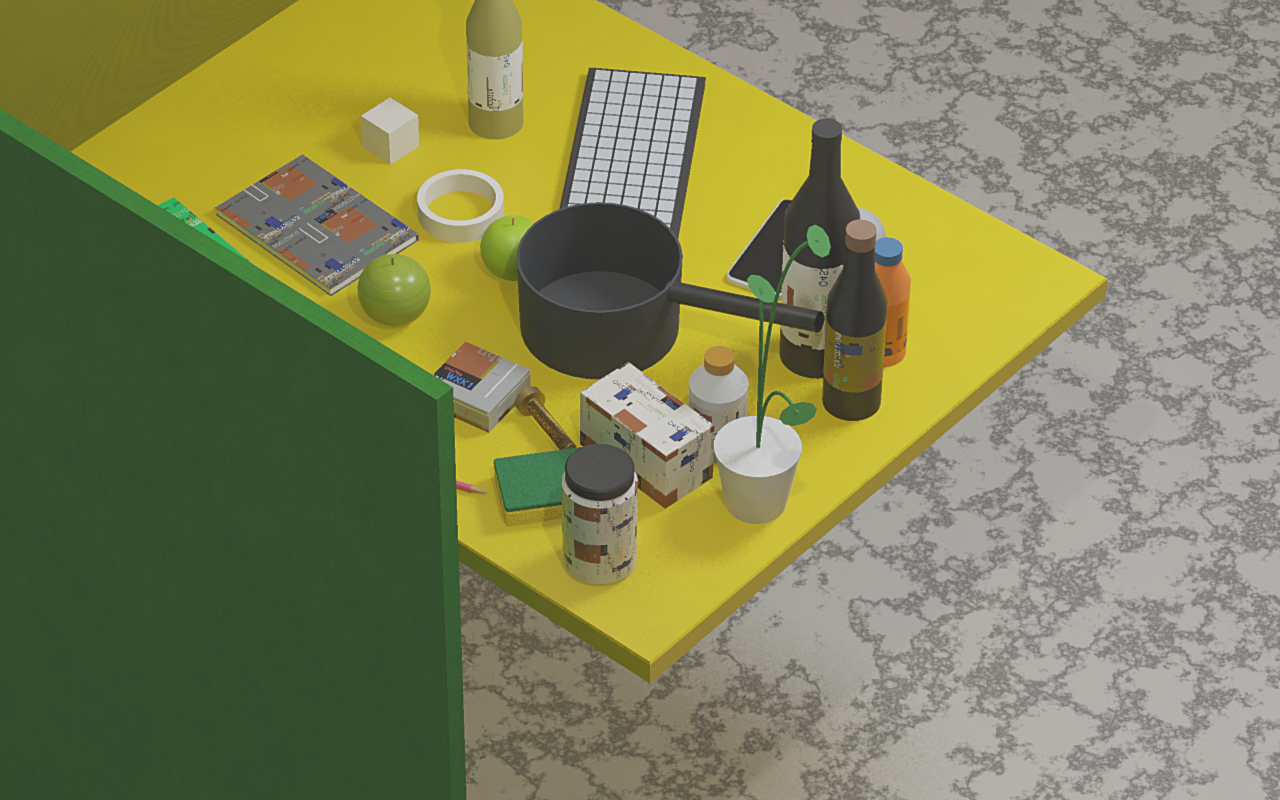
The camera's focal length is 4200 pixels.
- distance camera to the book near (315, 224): 4.45 metres
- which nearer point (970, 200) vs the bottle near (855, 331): The bottle near (855, 331)
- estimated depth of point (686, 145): 4.54 metres
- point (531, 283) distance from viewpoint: 4.36 metres
